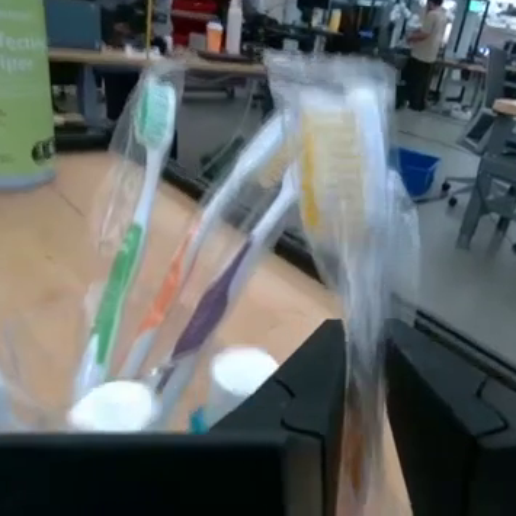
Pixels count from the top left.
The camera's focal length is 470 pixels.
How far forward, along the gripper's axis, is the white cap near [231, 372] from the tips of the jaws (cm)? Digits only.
3.0
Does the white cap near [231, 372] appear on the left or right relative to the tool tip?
left
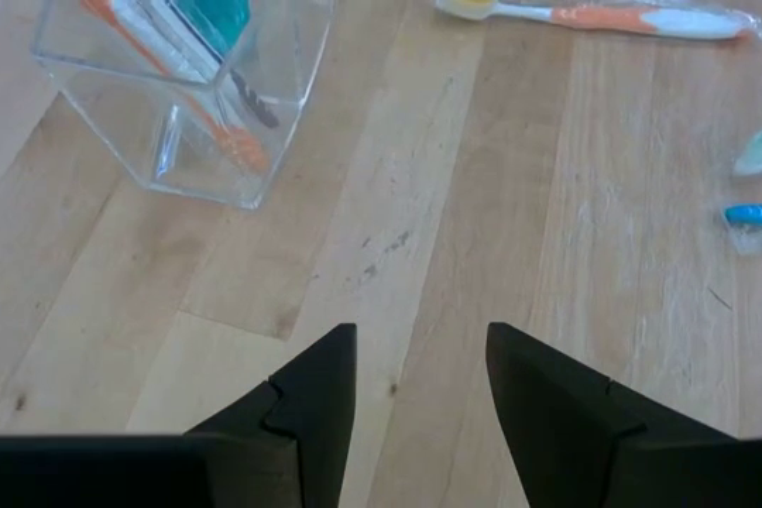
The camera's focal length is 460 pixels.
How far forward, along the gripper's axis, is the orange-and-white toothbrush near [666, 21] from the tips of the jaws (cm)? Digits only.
18.4
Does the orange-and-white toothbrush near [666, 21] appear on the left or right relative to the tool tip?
right
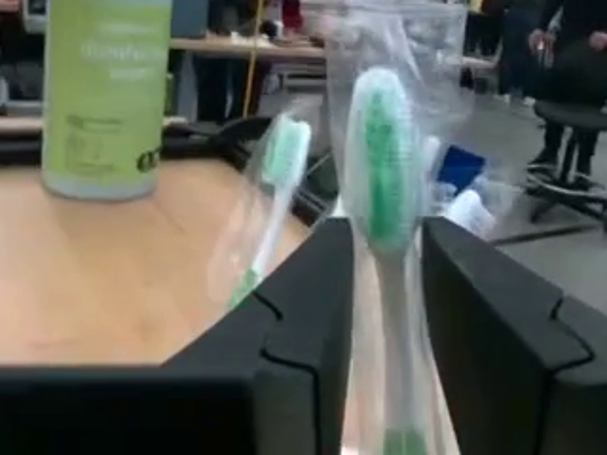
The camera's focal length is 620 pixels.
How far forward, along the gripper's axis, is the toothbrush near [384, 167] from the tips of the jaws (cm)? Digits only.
1.3
